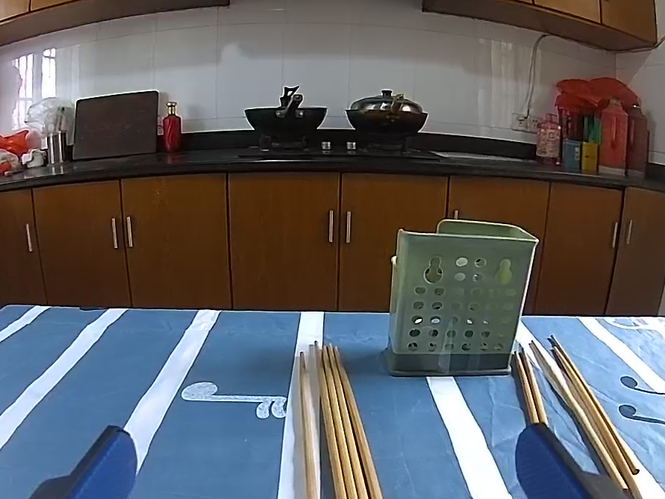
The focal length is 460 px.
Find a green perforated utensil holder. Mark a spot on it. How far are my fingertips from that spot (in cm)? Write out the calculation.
Where the fingertips would meet: at (328, 423), depth ≈ 13.1 cm
Green perforated utensil holder: at (461, 302), depth ≈ 41.7 cm
Forward = object depth - fingertip depth = 41.7 - 13.1 = 28.6 cm
Right of the fingertips ≈ 12.4 cm
Down from the fingertips ≈ -3.6 cm
Total distance = √(forward² + right² + down²) = √(28.6² + 12.4² + (-3.6)²) = 31.4 cm
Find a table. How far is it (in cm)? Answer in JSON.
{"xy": [31, 413], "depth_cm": 34.6}
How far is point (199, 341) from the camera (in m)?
0.503
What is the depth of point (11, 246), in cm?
146.1
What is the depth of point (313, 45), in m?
1.821
